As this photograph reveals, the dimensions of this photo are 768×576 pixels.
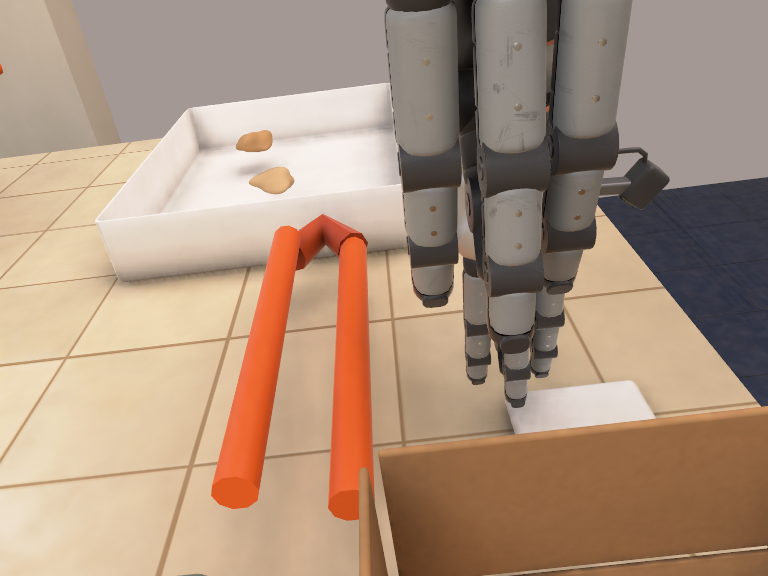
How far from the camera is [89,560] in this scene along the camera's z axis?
1.311 feet

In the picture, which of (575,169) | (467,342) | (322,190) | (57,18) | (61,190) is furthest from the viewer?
(57,18)

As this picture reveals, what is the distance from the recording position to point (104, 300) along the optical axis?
68.6cm

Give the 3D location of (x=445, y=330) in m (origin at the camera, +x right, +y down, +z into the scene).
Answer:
(0.056, 0.039, 0.566)

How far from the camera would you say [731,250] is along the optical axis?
219.8 centimetres

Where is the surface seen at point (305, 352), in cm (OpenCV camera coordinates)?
(-7.2, 5.9, 56.2)

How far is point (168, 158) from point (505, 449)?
0.81 meters

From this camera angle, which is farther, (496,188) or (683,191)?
(683,191)

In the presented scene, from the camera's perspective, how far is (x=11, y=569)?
1.314 feet

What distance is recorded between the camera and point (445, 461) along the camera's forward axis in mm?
252

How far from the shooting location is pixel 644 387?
474 mm

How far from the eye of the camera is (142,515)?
1.396 ft

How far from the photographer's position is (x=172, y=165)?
938mm

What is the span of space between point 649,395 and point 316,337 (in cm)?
29.0

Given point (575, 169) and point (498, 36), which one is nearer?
point (498, 36)

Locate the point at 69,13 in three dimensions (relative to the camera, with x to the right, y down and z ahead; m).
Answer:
(-0.744, -0.649, 1.456)

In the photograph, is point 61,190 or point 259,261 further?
point 61,190

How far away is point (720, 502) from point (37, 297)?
0.71m

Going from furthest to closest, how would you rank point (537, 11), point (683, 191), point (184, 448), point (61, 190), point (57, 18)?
point (683, 191)
point (57, 18)
point (61, 190)
point (184, 448)
point (537, 11)

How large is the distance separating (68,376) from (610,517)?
495mm

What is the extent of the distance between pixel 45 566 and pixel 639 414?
412 mm

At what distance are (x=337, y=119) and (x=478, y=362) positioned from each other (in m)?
0.75

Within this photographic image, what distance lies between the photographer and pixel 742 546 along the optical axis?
0.951 ft
